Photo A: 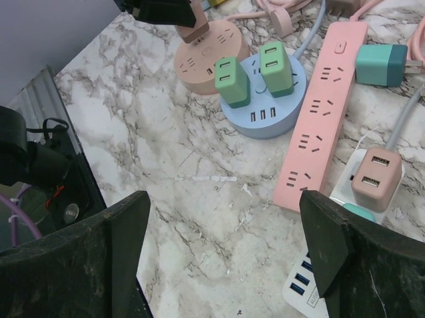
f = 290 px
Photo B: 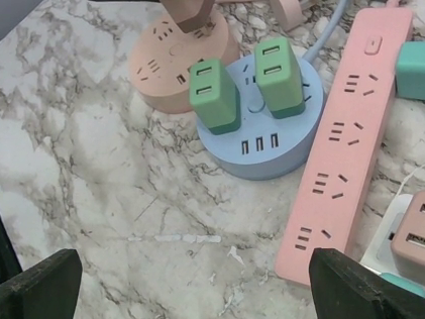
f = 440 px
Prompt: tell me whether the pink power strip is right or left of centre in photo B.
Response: right

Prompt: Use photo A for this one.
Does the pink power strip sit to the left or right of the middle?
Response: right

